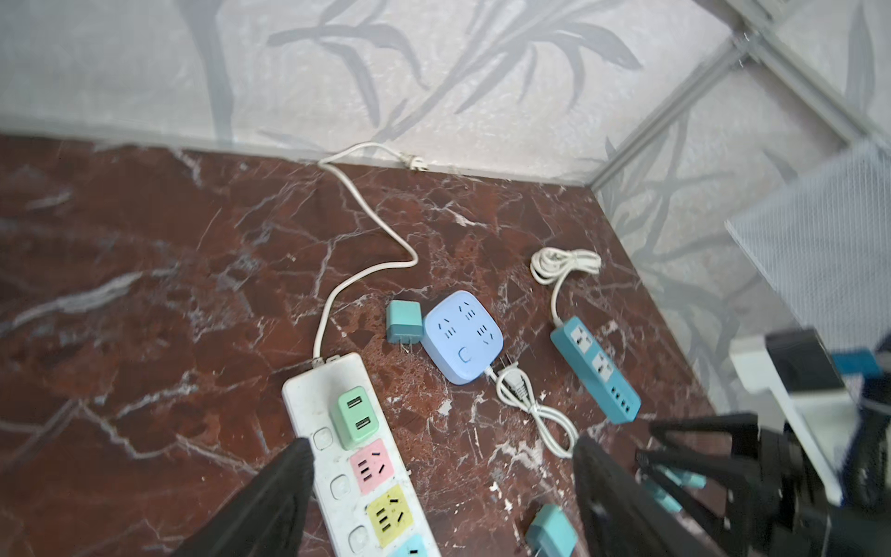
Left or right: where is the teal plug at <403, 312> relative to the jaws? left
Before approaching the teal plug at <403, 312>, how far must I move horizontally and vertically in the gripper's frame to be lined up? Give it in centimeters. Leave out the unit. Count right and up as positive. -4.6, -12.4
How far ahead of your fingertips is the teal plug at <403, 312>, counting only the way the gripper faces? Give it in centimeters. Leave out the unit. 27.1
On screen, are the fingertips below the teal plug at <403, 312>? yes
